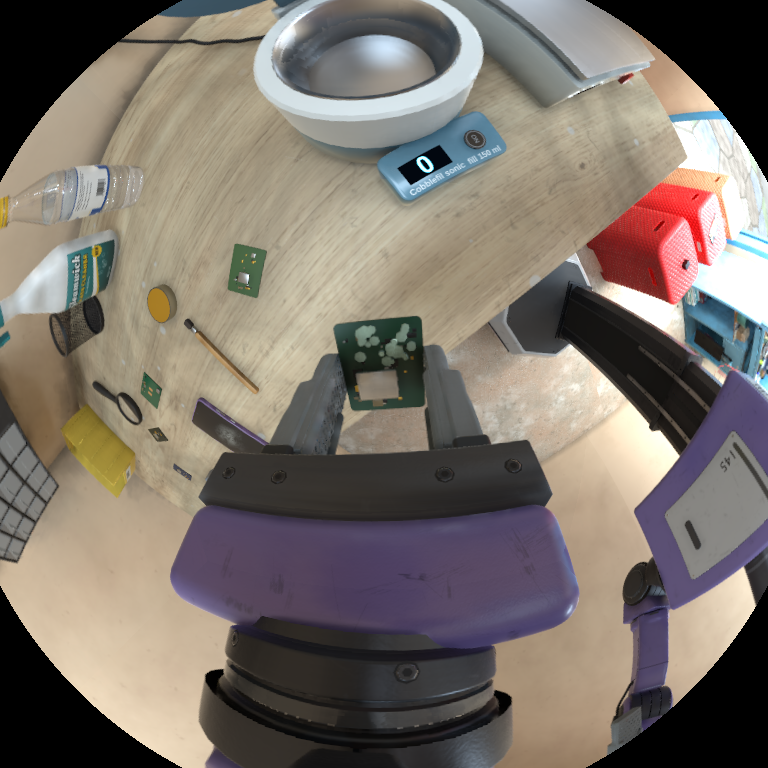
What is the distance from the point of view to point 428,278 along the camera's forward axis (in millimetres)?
244

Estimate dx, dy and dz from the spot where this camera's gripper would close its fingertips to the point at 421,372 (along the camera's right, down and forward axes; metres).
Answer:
(0.022, 0.002, -0.002)

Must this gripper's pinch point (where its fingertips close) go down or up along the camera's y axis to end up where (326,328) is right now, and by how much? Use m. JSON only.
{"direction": "up", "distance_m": 0.053}

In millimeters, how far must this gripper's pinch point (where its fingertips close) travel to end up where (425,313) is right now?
137

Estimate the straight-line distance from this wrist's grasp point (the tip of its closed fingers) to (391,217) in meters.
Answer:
0.160

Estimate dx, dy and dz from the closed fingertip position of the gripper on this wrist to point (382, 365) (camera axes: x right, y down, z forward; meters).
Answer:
(0.000, -0.002, -0.003)

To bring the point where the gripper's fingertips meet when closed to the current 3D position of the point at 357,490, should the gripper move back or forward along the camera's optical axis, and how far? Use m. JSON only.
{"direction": "back", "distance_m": 0.095}

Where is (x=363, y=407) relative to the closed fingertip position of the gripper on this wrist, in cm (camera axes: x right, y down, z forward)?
(-1.3, 2.3, 1.4)

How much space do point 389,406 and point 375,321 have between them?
0.188ft

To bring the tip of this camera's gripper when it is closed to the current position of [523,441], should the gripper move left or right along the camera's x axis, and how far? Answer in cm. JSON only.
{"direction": "right", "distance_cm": 3.9}

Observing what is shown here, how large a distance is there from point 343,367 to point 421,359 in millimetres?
46

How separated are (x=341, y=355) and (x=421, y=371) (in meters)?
0.047

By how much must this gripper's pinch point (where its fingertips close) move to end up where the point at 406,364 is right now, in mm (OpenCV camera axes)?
(13, -3, -4)

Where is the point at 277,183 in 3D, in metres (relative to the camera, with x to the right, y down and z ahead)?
(-0.106, -0.199, 0.191)

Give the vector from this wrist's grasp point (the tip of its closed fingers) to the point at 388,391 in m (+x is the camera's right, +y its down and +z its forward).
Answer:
(0.003, 0.013, 0.004)

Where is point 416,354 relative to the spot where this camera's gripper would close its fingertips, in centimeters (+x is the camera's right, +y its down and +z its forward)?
(1.9, -0.8, -0.8)

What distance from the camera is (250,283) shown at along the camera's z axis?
24.9 cm

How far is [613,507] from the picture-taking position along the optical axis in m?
1.038

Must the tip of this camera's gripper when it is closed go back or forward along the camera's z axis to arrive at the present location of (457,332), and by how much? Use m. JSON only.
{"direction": "forward", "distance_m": 0.121}

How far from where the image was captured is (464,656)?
0.082ft
